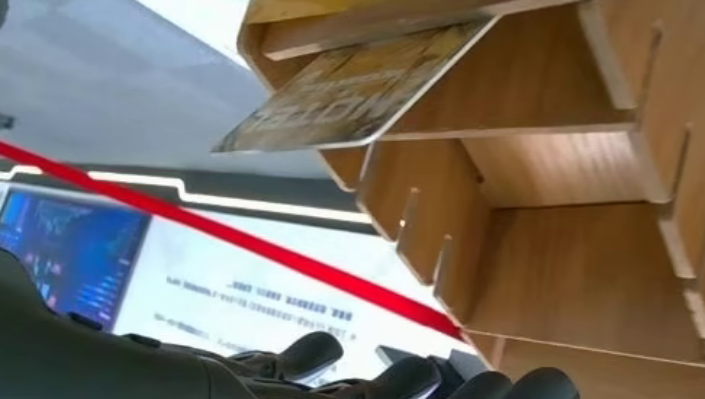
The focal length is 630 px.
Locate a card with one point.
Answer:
[348, 92]

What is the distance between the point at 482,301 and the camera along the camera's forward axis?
225 mm

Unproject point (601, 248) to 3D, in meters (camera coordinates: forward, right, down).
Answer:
(0.197, 0.081, 0.016)

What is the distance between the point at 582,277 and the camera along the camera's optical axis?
7.79 inches

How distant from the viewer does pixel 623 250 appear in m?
0.191

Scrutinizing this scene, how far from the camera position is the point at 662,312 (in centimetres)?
17.5

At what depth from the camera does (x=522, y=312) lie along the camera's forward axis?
210 mm

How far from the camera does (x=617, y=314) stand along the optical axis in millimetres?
184

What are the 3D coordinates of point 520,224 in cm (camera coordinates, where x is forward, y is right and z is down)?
(22.4, 6.1, 0.9)

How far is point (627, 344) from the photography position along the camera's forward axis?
0.178m

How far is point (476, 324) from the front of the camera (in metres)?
0.223
